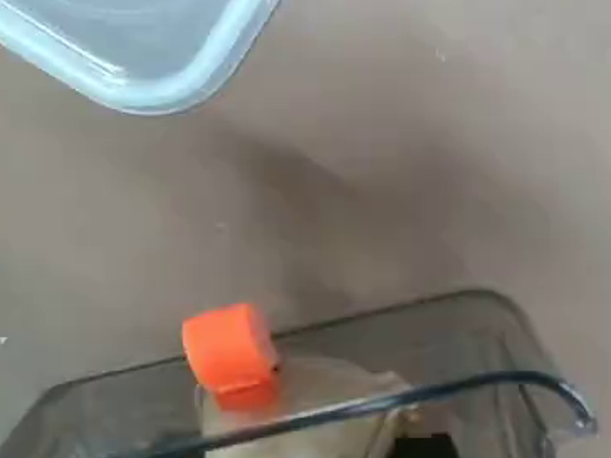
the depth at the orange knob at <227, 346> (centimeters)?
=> 13.5 cm
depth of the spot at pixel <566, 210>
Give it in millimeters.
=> 193 mm
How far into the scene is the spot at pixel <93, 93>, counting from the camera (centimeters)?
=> 19.0 cm
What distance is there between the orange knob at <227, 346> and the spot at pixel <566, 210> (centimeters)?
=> 11.6 cm
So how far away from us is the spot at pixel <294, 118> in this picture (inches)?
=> 7.5 in
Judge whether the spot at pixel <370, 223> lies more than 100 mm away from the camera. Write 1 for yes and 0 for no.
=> 1
